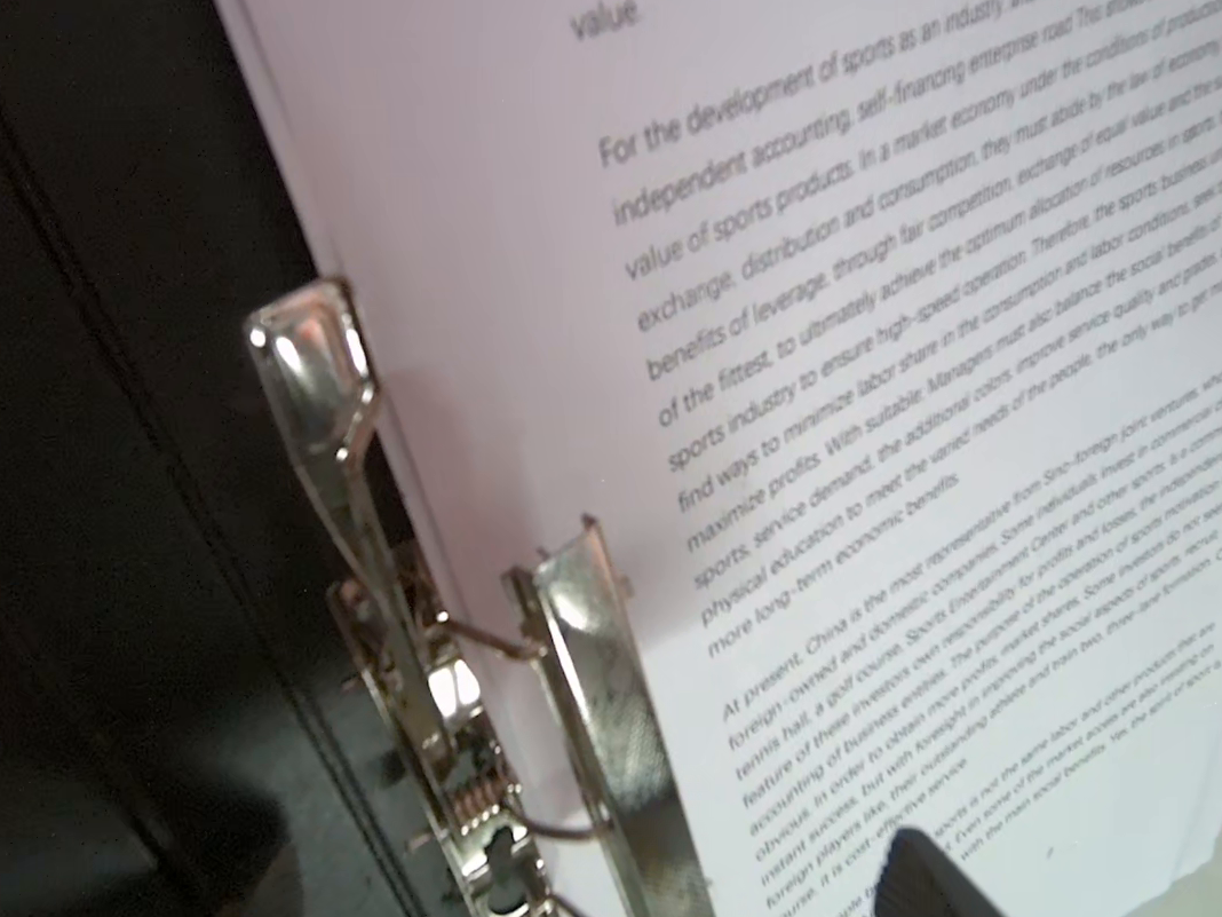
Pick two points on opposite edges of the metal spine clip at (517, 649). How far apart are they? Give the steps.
Real size ≈ 3.3 cm
Edge pixels: (375, 703), (625, 609)
Size in pixels = √((625 − 375)² + (703 − 609)²) = 267 px
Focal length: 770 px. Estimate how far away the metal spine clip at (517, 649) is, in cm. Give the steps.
Distance = focal length × real size ÷ size in pixels = 770 × 3.3 ÷ 267 = 9.5 cm
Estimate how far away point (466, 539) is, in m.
0.09
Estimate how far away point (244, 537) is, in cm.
8.4
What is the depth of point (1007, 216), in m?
0.13
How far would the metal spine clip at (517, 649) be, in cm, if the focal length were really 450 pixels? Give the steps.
Distance = focal length × real size ÷ size in pixels = 450 × 3.3 ÷ 267 = 5.6 cm
